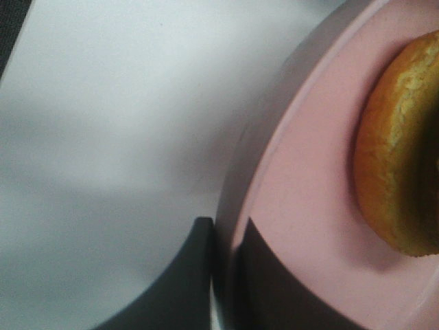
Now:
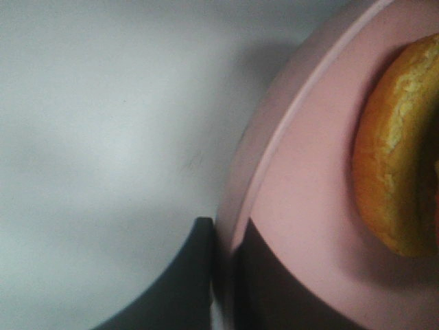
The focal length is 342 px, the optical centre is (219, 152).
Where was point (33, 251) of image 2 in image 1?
hidden
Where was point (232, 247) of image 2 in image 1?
on the gripper
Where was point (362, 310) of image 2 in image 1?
out of view
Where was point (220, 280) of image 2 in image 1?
on the gripper
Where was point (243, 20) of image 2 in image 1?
out of view
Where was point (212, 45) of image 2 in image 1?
out of view
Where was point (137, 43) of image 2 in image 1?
out of view
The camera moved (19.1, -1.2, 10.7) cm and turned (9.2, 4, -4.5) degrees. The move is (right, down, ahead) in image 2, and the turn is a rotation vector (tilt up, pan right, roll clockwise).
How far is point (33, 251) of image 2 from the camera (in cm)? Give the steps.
Match in image 1: hidden, so can't triangulate
Depth by eye ≈ 17.4 cm
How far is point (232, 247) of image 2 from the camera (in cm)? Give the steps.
Match in image 1: it moves with the camera, so can't triangulate
Depth by eye ≈ 9.7 cm
